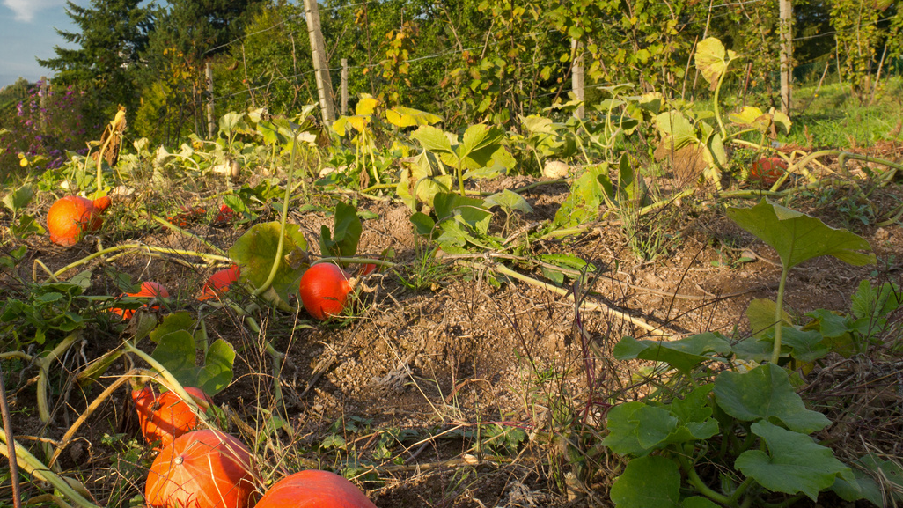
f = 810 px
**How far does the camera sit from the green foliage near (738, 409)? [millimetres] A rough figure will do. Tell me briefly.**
The green foliage near (738, 409) has a depth from the camera of 997 mm.

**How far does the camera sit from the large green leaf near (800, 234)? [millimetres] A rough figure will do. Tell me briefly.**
The large green leaf near (800, 234) has a depth from the camera of 1110 mm.

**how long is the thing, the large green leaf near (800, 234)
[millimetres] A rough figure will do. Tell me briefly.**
From one end to the other, the large green leaf near (800, 234) is roughly 213 mm.

